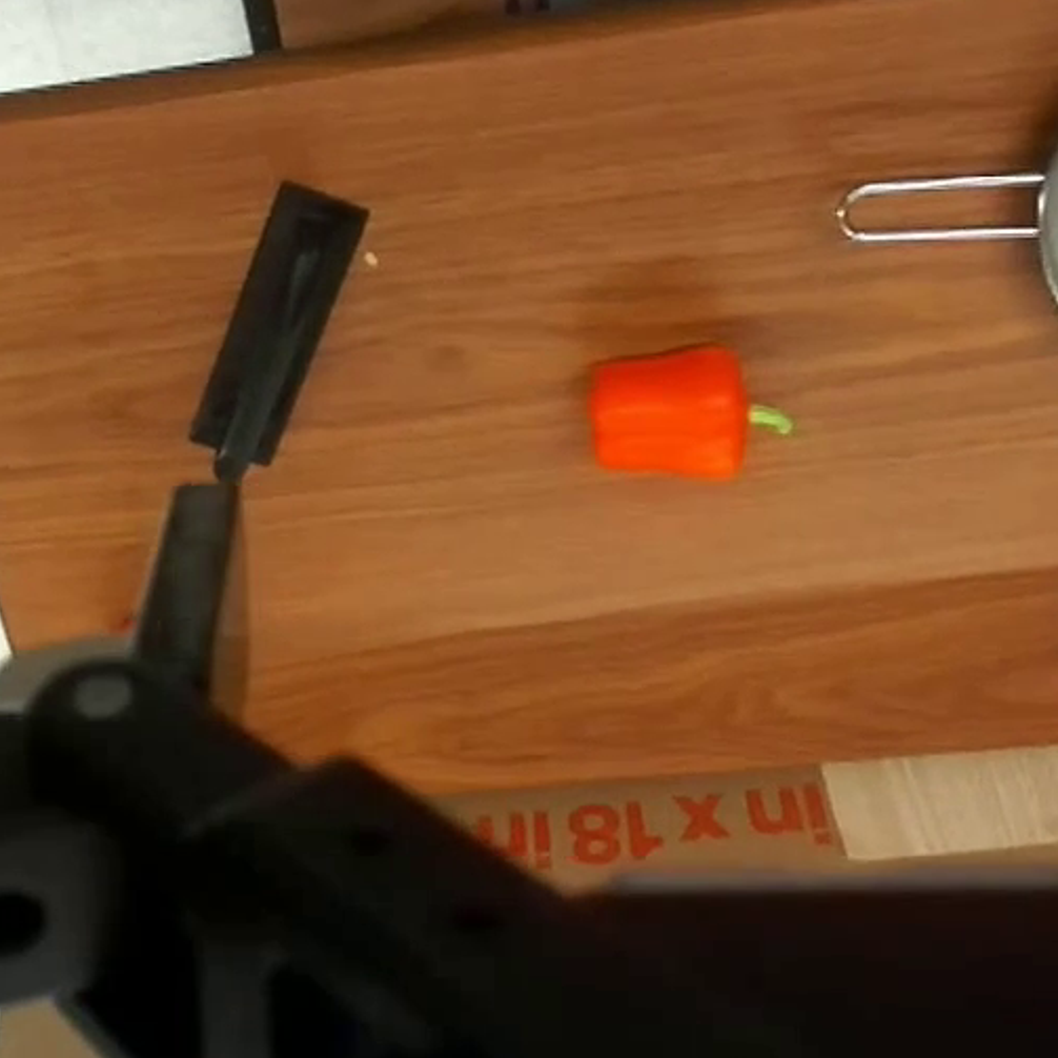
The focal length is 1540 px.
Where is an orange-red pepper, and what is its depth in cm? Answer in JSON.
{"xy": [669, 402], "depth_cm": 56.4}
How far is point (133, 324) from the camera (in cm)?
60.1
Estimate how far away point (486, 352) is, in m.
0.60
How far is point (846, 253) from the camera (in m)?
0.57
